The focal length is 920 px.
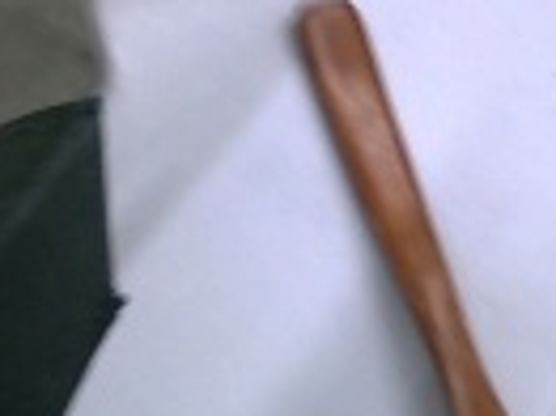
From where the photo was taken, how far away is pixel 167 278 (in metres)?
0.20

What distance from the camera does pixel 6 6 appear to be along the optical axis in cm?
16.9

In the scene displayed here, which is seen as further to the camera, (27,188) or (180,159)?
(180,159)

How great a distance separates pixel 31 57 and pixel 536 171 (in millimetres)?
114

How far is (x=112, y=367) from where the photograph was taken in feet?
0.63

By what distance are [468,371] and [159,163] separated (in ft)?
0.27

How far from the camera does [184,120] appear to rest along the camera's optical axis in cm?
21.7

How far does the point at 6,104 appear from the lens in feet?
0.61

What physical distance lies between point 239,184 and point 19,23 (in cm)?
6.1

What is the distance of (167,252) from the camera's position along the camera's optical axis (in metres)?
0.20

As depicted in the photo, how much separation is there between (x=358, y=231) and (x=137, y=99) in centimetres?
6.1

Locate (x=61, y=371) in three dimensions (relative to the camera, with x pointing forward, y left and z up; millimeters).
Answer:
(88, 20, -15)

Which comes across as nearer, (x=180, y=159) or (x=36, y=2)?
(x=36, y=2)

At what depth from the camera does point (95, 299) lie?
9.6cm

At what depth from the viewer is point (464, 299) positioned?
197mm

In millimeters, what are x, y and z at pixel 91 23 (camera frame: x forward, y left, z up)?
(199, 40, 40)

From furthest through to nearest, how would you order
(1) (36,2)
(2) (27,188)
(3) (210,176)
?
(3) (210,176), (1) (36,2), (2) (27,188)

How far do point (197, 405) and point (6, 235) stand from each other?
0.388 feet

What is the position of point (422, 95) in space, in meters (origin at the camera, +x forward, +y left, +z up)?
(0.220, -0.035, 0.027)

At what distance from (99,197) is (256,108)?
0.12 m

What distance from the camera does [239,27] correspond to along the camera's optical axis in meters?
0.23

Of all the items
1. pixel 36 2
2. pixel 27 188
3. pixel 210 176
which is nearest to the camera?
pixel 27 188
